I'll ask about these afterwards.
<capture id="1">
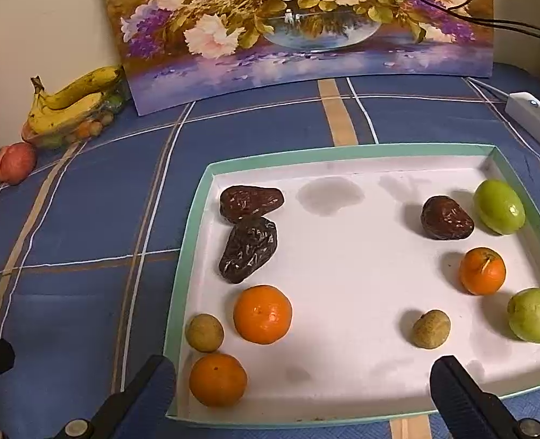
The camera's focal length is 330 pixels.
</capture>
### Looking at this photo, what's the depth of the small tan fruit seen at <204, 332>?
Approximately 209mm

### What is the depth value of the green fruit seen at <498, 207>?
Approximately 221mm

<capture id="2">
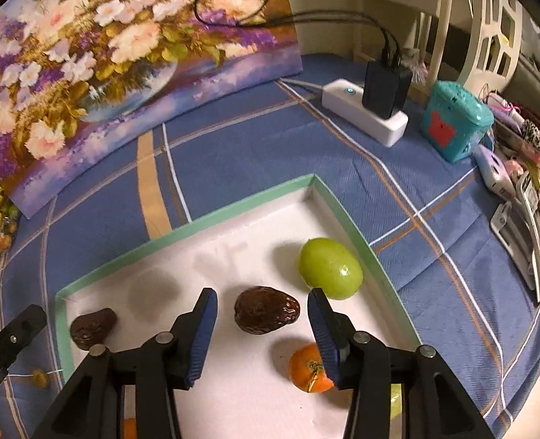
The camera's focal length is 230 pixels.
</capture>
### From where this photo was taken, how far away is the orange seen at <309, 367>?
Approximately 119mm

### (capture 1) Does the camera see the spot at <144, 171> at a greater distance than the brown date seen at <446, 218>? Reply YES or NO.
YES

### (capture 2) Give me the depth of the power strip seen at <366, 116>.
Approximately 246mm

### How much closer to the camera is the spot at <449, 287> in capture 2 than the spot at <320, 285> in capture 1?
81mm

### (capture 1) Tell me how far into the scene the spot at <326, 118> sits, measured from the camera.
Approximately 380mm

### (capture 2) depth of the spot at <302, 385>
Approximately 117mm

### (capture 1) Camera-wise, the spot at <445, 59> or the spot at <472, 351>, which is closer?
The spot at <472, 351>

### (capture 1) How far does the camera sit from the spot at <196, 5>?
Approximately 405mm

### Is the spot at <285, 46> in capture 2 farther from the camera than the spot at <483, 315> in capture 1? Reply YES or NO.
YES

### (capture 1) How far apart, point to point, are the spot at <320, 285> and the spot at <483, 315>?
Approximately 126mm

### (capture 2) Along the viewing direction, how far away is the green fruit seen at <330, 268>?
Approximately 146mm

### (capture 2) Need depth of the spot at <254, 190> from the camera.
Approximately 224mm

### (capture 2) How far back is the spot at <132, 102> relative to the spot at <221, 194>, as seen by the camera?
Approximately 43mm

